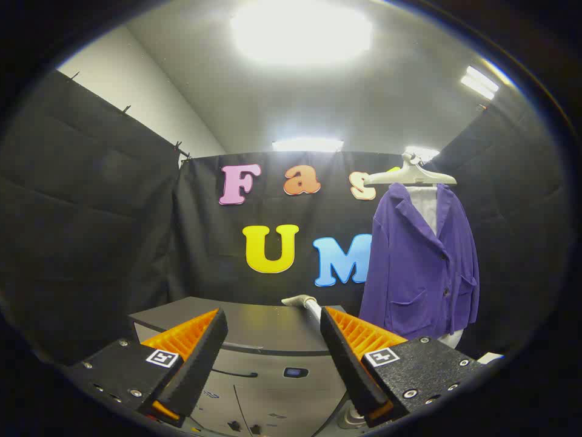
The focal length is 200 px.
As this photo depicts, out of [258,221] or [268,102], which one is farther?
[268,102]

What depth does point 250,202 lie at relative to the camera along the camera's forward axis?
3.773 feet

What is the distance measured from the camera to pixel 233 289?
957 millimetres

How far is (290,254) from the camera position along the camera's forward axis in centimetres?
106.4

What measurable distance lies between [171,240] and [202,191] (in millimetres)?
382

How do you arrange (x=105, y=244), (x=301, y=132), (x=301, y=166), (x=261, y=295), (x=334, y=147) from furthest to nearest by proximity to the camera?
(x=334, y=147) > (x=301, y=132) > (x=301, y=166) > (x=261, y=295) > (x=105, y=244)

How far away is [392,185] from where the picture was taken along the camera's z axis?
0.58 metres

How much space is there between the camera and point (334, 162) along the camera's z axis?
1.32m

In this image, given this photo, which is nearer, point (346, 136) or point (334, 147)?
point (346, 136)

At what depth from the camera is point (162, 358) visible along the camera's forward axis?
0.180 feet

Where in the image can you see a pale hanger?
(410, 176)

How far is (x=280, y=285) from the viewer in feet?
3.26

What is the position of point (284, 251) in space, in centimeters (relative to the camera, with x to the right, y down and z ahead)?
(-3.6, 20.6, 106.8)

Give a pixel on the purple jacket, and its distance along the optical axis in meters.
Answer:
[422,260], 0.473 meters

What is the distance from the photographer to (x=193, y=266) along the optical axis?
0.94 m

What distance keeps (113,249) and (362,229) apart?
1.31 metres

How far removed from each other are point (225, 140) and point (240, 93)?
1087mm

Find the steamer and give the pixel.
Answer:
(307,303)

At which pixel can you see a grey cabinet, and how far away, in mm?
[268, 340], 321 mm

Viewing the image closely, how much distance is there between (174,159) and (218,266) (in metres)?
0.87

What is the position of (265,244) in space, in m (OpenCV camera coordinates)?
(-0.137, 0.162, 1.075)
